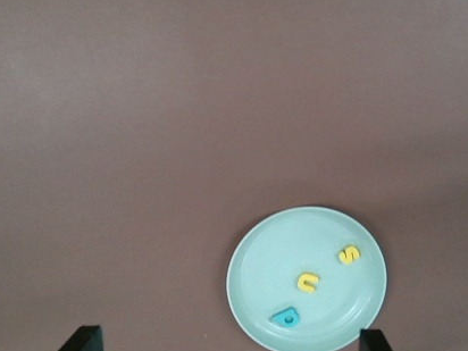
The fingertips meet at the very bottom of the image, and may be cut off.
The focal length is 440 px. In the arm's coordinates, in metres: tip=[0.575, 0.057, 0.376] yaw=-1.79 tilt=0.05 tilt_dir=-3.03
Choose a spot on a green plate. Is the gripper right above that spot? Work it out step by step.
Green plate: pixel (268, 268)
Where the gripper would land: (246, 177)
Error right in the picture ≈ 0.026 m
Error up in the picture ≈ -0.117 m
Picture right, in the arm's axes = (cos(yaw), sin(yaw)) = (cos(-1.79), sin(-1.79)) = (-0.217, -0.976)
Picture up, in the arm's axes = (-sin(yaw), cos(yaw)) = (0.976, -0.217)
Move = error right × picture right + error up × picture up = 0.026 × (-0.217, -0.976) + (-0.117) × (0.976, -0.217) = (-0.120, 0.000) m
Goal = tip + move = (0.575, 0.057) + (-0.120, 0.000) = (0.455, 0.057) m
Length of the move = √((-0.120)² + 0.000²) = 0.120 m
Lined up (within 0.02 m)? 0.120 ≥ 0.02, so no
